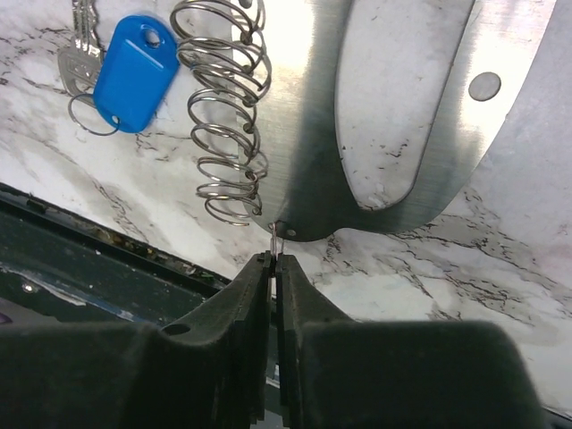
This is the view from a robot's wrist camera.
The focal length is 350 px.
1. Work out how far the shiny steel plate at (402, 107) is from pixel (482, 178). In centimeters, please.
3.7 cm.
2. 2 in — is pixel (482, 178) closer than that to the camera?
No.
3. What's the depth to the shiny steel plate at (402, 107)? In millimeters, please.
108 mm.
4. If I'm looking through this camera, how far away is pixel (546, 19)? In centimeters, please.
8.5 cm.
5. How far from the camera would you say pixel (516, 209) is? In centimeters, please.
11.9 cm.
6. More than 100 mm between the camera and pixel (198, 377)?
No.
